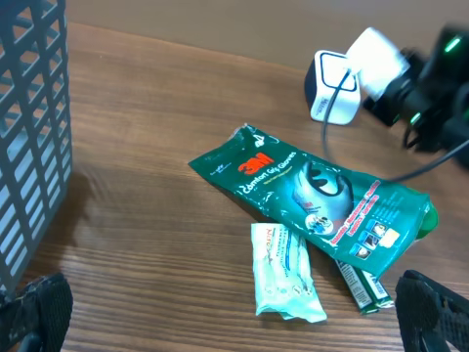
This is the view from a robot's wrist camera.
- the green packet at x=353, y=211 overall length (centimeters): 29.9
